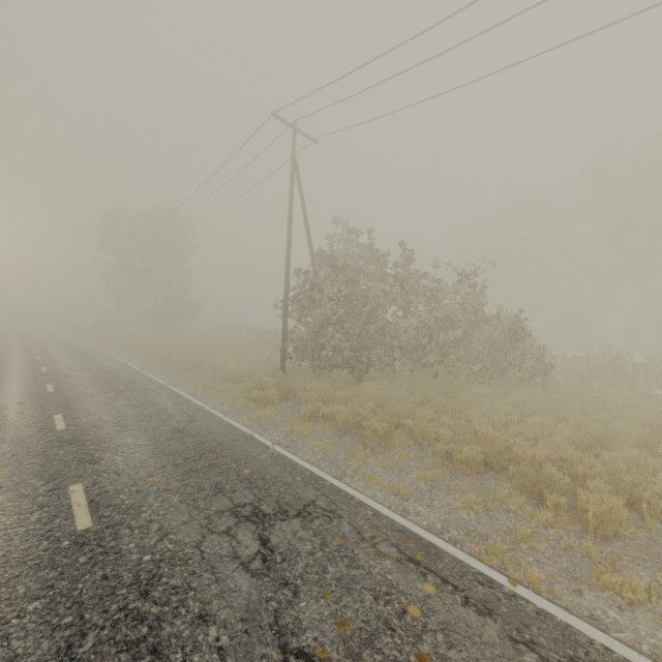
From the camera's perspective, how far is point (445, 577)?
3922 millimetres

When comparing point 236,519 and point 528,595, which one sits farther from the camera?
point 236,519

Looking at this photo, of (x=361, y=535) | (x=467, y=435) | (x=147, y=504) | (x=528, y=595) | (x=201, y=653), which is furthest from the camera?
(x=467, y=435)

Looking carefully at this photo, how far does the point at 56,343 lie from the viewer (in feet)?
89.7

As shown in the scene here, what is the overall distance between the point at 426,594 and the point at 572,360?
16686 mm

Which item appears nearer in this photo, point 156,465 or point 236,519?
point 236,519

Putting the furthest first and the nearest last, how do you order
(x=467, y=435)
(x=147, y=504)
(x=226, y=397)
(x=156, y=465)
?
(x=226, y=397) > (x=467, y=435) > (x=156, y=465) > (x=147, y=504)

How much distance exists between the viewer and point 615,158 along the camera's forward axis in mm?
30156

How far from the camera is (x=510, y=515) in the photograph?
17.9 ft

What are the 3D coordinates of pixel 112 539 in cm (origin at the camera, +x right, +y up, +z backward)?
(-289, -275, -437)

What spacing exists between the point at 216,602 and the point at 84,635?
1.17 m

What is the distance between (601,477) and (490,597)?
446 centimetres

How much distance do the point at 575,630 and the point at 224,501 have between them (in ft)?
15.2

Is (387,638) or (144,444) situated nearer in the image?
(387,638)

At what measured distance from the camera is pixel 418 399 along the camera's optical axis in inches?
449

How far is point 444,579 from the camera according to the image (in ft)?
12.8

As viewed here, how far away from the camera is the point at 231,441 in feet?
25.8

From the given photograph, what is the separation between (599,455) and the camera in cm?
766

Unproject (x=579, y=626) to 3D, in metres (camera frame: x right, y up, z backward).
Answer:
(2.53, -3.01, -3.37)
